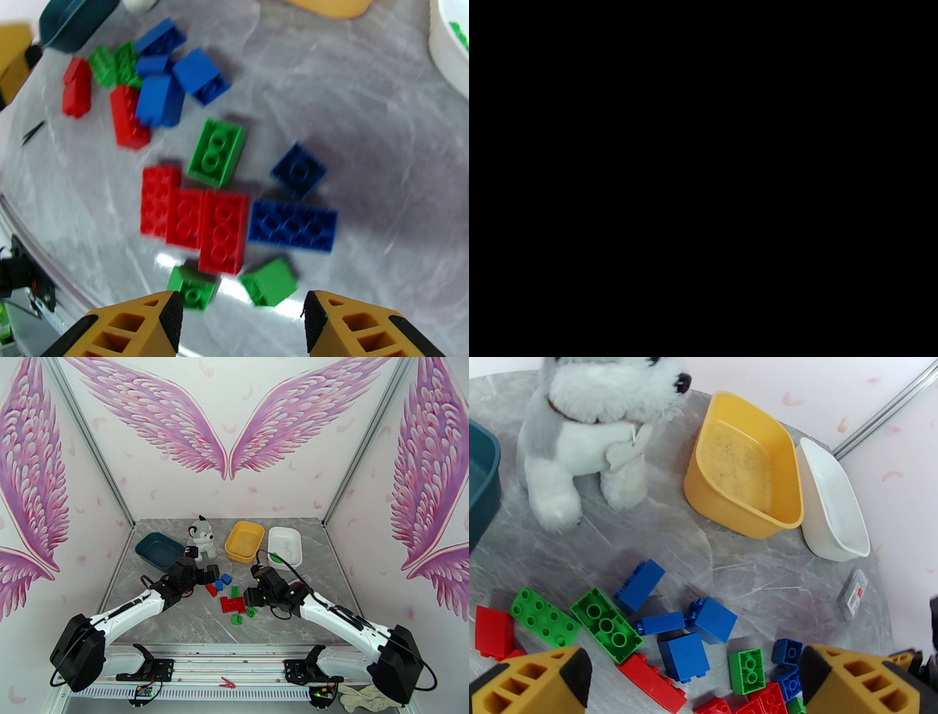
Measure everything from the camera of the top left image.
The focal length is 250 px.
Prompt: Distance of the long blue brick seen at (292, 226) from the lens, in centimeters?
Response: 17.8

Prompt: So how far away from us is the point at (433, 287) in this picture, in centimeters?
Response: 15.5

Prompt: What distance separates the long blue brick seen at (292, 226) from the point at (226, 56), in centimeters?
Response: 16.8

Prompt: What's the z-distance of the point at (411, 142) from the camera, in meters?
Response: 0.171

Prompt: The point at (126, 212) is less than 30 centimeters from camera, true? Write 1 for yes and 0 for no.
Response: 1

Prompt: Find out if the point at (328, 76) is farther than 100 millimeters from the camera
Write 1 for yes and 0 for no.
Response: 1

